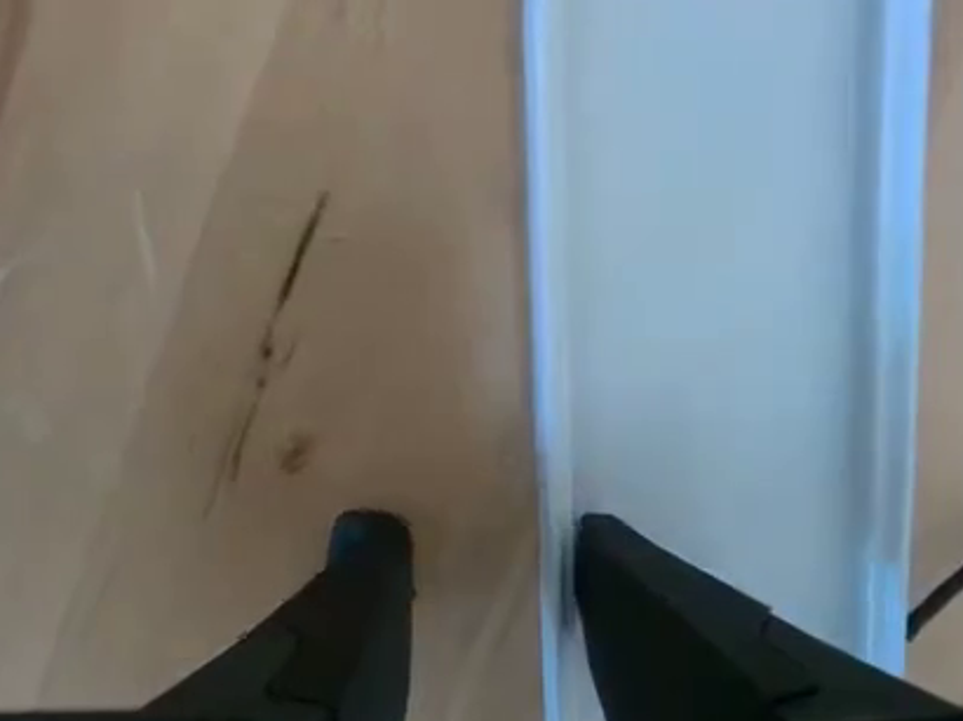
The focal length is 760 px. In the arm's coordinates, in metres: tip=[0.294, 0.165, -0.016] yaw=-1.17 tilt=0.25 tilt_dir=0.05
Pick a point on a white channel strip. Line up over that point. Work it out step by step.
White channel strip: pixel (550, 447)
Going straight down, the gripper lands at: (501, 552)
Offset right in the picture ≈ 0.004 m
Offset up in the picture ≈ 0.017 m
Picture right, in the arm's axes = (cos(yaw), sin(yaw)) = (cos(-1.17), sin(-1.17)) = (0.390, -0.921)
Picture up, in the arm's axes = (-sin(yaw), cos(yaw)) = (0.921, 0.390)
Move = offset right × picture right + offset up × picture up = 0.004 × (0.390, -0.921) + 0.017 × (0.921, 0.390) = (0.017, 0.003) m
Goal = tip + move = (0.294, 0.165) + (0.017, 0.003) = (0.311, 0.168) m
Distance to move = √(0.017² + 0.003²) = 0.017 m
Lined up before the move (within 0.02 m)? 0.017 < 0.02, so yes
